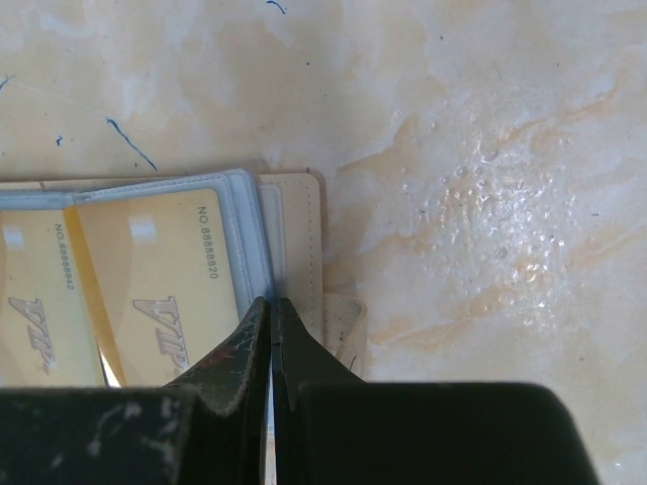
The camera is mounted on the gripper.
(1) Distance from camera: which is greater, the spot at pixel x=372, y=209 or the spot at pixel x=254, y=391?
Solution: The spot at pixel x=372, y=209.
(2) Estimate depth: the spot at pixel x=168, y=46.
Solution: Approximately 13.7 centimeters.
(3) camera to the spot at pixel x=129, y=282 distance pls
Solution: Approximately 14.8 centimeters.
